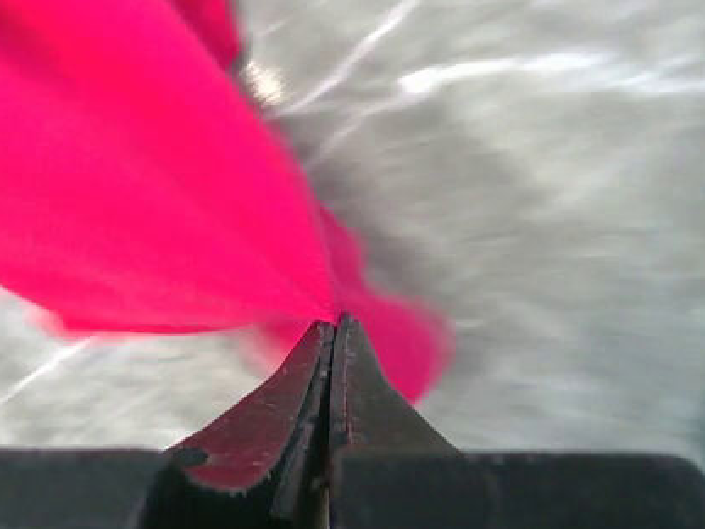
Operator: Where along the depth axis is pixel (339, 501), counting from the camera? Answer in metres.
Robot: Seen from the camera, pixel (339, 501) lies at a depth of 0.03 metres.
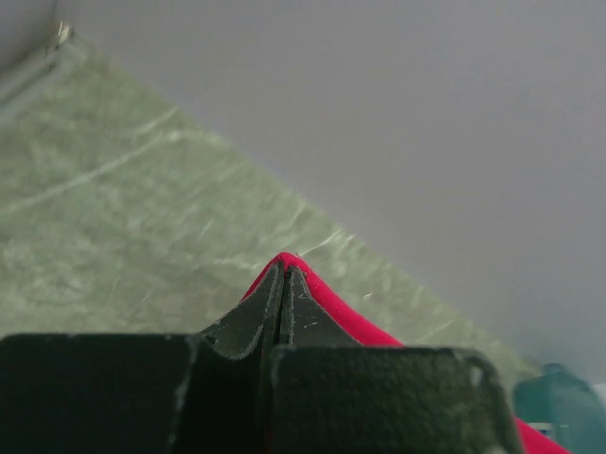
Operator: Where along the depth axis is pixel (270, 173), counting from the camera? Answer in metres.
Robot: Seen from the camera, pixel (270, 173) lies at a depth of 0.56 metres.
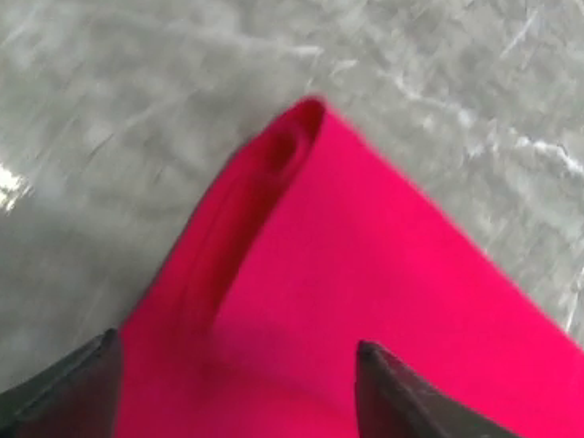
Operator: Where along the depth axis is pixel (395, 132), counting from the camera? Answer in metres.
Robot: Seen from the camera, pixel (395, 132) lies at a depth of 0.24 metres.
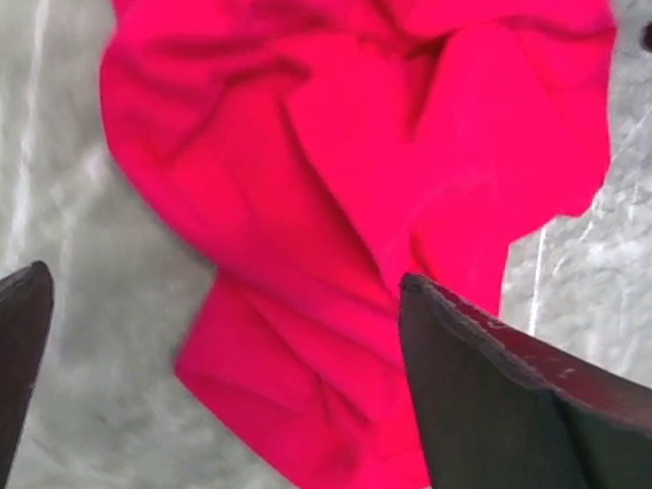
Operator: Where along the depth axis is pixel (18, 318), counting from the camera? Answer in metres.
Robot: Seen from the camera, pixel (18, 318) lies at a depth of 0.12 metres.
